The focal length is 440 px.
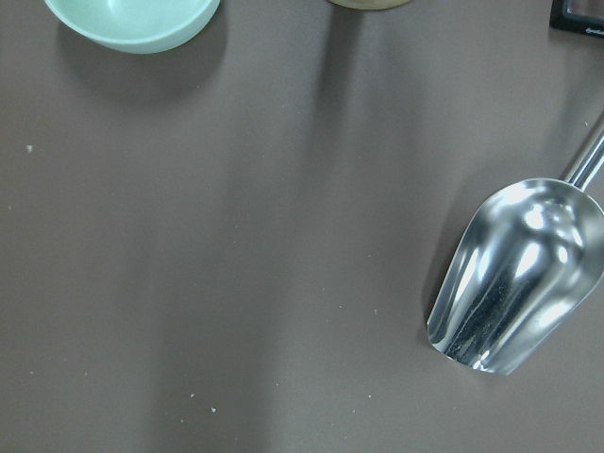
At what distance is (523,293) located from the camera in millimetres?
315

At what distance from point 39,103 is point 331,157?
0.770 feet

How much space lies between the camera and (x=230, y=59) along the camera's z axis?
13.68 inches

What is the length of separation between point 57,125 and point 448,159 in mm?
309

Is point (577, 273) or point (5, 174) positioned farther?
point (5, 174)

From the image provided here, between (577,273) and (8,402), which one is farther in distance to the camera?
(8,402)

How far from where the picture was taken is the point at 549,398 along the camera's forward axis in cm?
33.1

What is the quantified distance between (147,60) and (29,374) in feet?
0.847

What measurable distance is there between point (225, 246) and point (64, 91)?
178mm

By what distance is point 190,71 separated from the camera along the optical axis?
347 millimetres

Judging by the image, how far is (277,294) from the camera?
335 mm

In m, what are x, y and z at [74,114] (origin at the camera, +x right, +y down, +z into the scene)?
(-0.180, -0.087, 0.343)

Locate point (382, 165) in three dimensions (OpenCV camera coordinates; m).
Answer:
(0.062, -0.047, 0.342)

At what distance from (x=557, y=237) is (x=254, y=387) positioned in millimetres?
246

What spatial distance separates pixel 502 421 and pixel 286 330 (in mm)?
177

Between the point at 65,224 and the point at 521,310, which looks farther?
the point at 65,224

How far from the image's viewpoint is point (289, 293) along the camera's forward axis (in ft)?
1.100

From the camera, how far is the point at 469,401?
1.085 ft

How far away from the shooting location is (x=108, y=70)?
346 mm

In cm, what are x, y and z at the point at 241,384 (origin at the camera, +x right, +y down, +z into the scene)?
(-4.7, 12.1, 33.0)

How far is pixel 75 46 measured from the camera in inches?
13.67
